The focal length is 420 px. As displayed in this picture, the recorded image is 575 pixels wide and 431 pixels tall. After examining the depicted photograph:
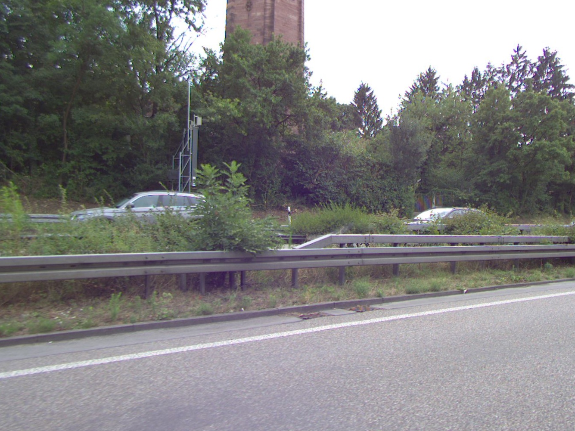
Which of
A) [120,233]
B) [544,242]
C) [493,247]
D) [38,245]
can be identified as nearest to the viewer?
[38,245]

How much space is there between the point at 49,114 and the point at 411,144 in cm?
2192

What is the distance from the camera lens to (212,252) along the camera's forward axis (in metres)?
6.43

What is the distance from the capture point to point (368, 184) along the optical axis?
2914 centimetres

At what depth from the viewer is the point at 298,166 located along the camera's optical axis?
88.6 feet

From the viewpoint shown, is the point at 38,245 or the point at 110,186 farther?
the point at 110,186

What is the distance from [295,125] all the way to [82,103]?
13871 mm

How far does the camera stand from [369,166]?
32.1 meters

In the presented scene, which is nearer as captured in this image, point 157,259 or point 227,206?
point 157,259

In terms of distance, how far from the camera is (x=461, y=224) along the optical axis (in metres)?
11.0

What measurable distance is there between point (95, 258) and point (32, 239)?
110 cm

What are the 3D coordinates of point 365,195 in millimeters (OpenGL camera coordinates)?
(5395, 1336, -28827)

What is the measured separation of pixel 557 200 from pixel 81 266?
4717 centimetres

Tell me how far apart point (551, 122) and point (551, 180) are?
11.0 meters

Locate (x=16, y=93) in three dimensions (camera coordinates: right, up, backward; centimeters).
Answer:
(-1277, 552, -2074)

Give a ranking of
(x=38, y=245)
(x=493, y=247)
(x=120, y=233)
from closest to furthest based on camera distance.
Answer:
1. (x=38, y=245)
2. (x=120, y=233)
3. (x=493, y=247)

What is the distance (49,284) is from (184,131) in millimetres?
17460

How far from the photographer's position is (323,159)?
93.7ft

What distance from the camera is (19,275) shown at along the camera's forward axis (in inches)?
210

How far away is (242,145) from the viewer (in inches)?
1005

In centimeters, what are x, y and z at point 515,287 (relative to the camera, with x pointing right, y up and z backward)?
(467, -142, -844)

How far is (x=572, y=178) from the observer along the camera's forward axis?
1563 inches

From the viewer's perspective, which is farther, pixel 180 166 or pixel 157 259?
pixel 180 166
